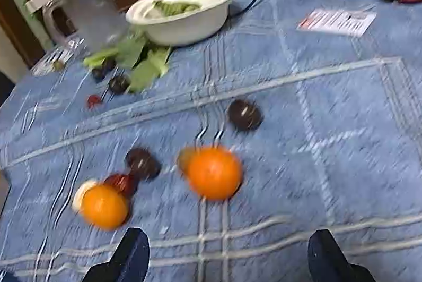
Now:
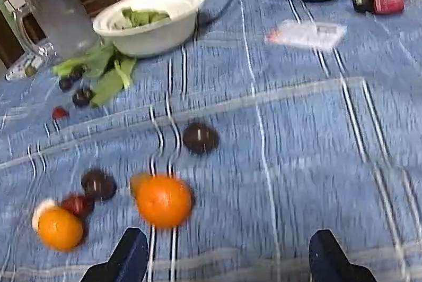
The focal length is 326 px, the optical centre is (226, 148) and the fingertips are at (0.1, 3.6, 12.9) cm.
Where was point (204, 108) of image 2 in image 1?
[247, 88]
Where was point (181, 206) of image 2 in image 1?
[233, 177]
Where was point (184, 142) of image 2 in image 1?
[229, 120]
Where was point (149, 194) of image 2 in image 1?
[199, 167]
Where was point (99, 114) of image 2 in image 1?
[138, 99]
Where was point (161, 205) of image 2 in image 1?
[213, 178]
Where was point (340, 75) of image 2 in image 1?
[375, 56]
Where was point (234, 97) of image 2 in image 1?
[275, 77]
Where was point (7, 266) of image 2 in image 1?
[45, 249]
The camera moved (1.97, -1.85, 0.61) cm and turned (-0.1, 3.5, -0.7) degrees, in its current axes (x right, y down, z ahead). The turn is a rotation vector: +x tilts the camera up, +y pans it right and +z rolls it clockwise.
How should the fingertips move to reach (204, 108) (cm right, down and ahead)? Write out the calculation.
Match in image 1: (247, 88)
Lens distortion: small
With the camera's turn undone = (247, 88) rotated by (0.1, -3.5, 0.7) degrees = (228, 88)
Shift in x = 228 − 204 = 24 px
Pixels from centre = 228 − 226 = 2 px
Depth = (focal length × move right − pixels from centre × move ahead) ÷ shift = (326 × 1.97 − 2 × 0.61) ÷ 24 = (642.22 − 1.22) ÷ 24 = 641 ÷ 24 = 26.7 cm
Right of the camera = (x − centre x) × depth ÷ focal length = (204 − 226) × 26.7 ÷ 326 = -1.8 cm
Down from the camera = (y − centre y) × depth ÷ focal length = (108 − 148) × 26.7 ÷ 326 = -3.3 cm
Offset = (right, down, depth) − fingertips = (-1.8, -3.3, 26.7) − (0.1, 3.6, 12.9) = (-1.9, -6.9, 13.8) cm
Is that point where the fingertips would close? no
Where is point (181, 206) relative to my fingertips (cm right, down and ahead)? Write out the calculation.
Match in image 1: (233, 177)
Lens distortion: small
With the camera's turn undone = (233, 177) rotated by (0.1, -3.5, 0.7) degrees = (213, 176)
Shift in x = 213 − 181 = 32 px
Pixels from centre = 213 − 226 = -13 px
Depth = (focal length × move right − pixels from centre × move ahead) ÷ shift = (326 × 1.97 − (-13) × 0.61) ÷ 32 = (642.22 − (-7.93)) ÷ 32 = 650.15 ÷ 32 = 20.3 cm
Right of the camera = (x − centre x) × depth ÷ focal length = (181 − 226) × 20.3 ÷ 326 = -2.8 cm
Down from the camera = (y − centre y) × depth ÷ focal length = (206 − 148) × 20.3 ÷ 326 = 3.6 cm
Offset = (right, down, depth) − fingertips = (-2.8, 3.6, 20.3) − (0.1, 3.6, 12.9) = (-2.9, 0.0, 7.4) cm
Is that point where the fingertips would close? no
